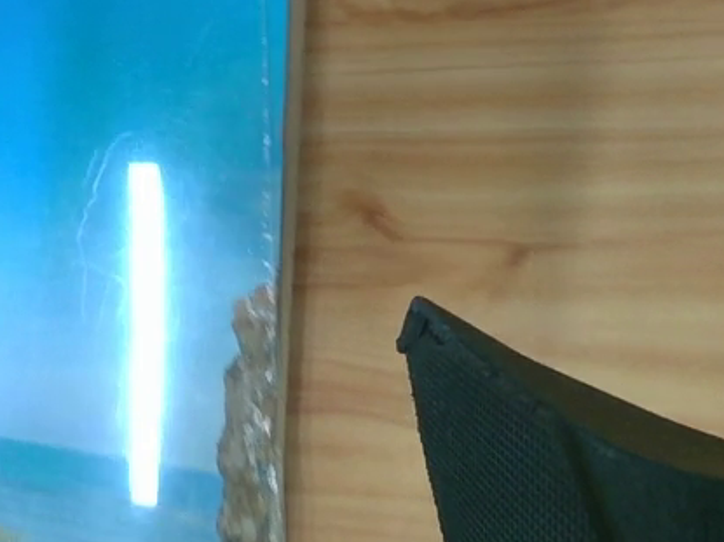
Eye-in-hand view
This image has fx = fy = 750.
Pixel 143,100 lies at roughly 0.206 m from the camera.
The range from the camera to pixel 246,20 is 0.199 m.
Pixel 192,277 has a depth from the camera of 0.218 m.
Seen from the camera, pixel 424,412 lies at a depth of 0.141 m.
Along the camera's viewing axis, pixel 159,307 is 0.221 m out.
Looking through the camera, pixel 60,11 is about 0.201 m away.
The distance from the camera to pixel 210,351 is 0.223 m.
